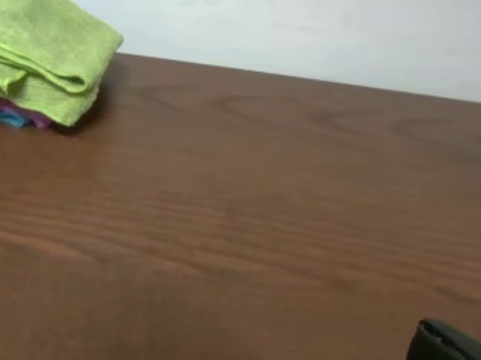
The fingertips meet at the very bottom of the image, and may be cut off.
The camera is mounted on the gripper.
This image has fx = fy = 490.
Question for the scene: gripper goes 200 mm ahead in its facing direction — is the green cloth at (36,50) still beyond it?
yes
Where is the green cloth left-right relative to the gripper fingers, and how far in mm?
From here, 121 mm to the left.
